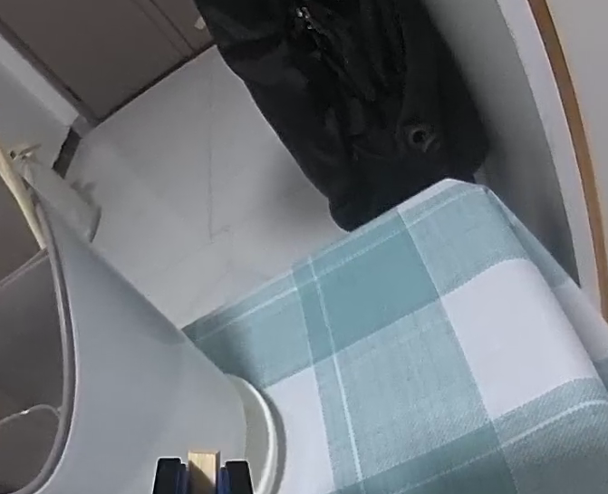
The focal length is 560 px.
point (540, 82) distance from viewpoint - 254 millimetres
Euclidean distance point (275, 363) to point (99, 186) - 1817 millimetres
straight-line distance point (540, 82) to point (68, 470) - 270 millimetres
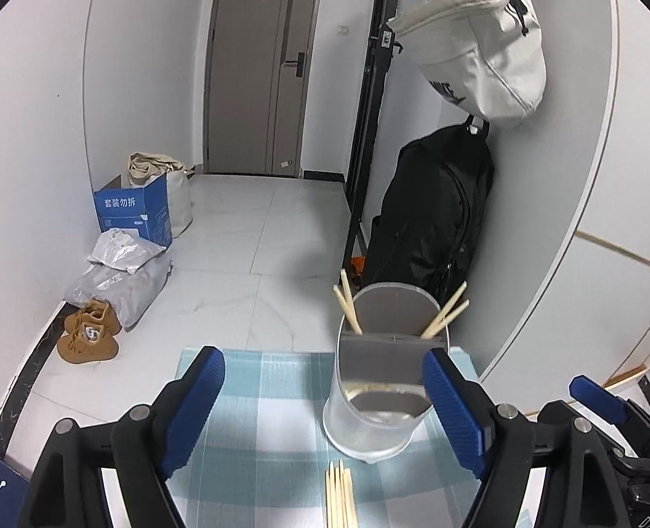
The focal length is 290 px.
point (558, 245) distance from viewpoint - 310 millimetres
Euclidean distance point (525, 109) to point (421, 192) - 237 millimetres
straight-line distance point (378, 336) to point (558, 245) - 289 millimetres
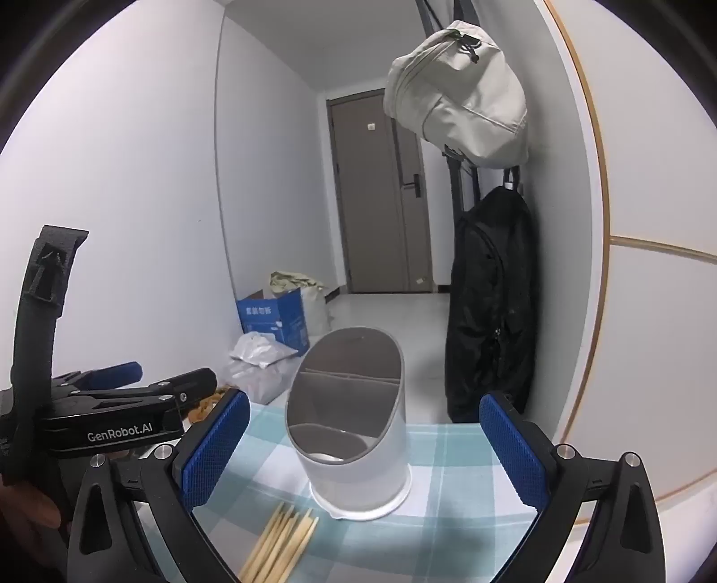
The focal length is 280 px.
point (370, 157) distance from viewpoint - 2302 millimetres
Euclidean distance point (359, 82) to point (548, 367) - 2912 millimetres
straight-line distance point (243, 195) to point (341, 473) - 1628 millimetres
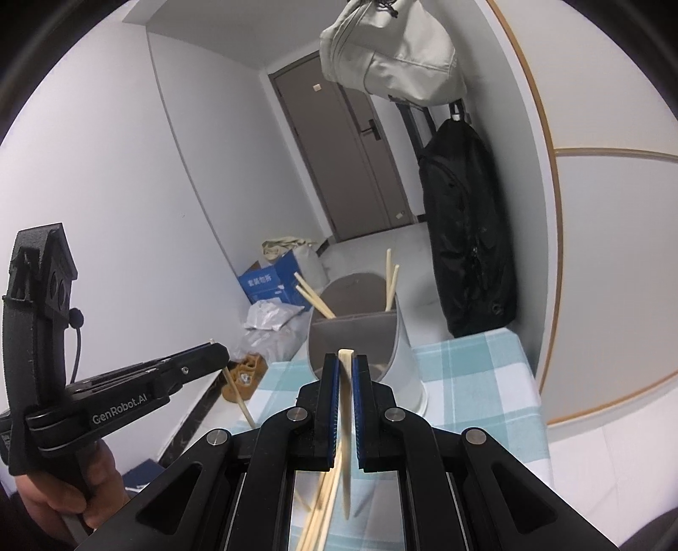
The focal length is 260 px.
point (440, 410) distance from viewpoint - 293 millimetres
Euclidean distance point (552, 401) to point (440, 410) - 315 millimetres
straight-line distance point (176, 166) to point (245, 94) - 1238 millimetres
